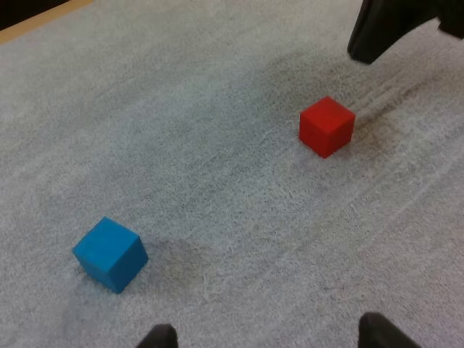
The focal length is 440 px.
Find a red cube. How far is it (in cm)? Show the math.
Location: (326, 127)
Endpoints: (305, 109), (347, 143)
Size in the image = √((347 − 305)² + (143 − 109)²) = 54 px
True size ≈ 3.7 cm
Depth = focal length × true size ÷ size in the image = 440 × 3.7 ÷ 54 = 30.1 cm
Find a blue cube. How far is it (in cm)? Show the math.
Location: (111, 254)
Endpoints: (87, 232), (136, 275)
Size in the image = √((136 − 87)² + (275 − 232)²) = 65 px
True size ≈ 3.5 cm
Depth = focal length × true size ÷ size in the image = 440 × 3.5 ÷ 65 = 23.7 cm
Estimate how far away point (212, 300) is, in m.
0.239
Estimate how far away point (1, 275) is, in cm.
25.2
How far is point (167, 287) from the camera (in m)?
0.246
